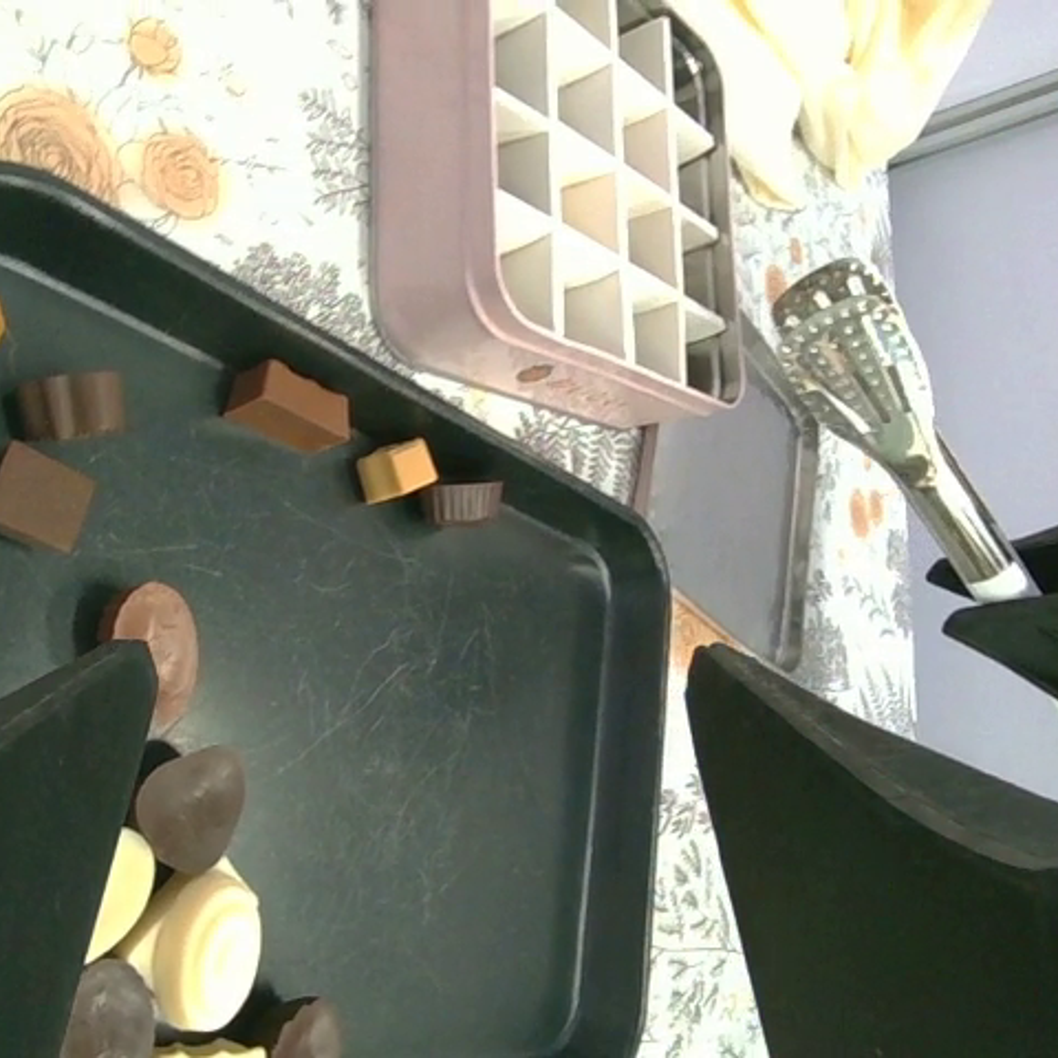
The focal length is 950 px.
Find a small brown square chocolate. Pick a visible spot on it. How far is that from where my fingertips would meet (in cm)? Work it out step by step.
Where the fingertips would meet: at (420, 659), depth: about 14.9 cm
Small brown square chocolate: at (36, 494), depth: about 22.7 cm
Ahead = object depth - fingertip depth = 22.7 - 14.9 = 7.8 cm
Right of the fingertips: about -9.4 cm
Down from the fingertips: about -3.0 cm
Straight-line distance = sqrt(ahead^2 + right^2 + down^2) = sqrt(7.8^2 + (-9.4)^2 + (-3.0)^2) = 12.6 cm
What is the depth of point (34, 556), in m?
0.24
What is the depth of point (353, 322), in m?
0.34
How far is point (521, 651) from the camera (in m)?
0.39
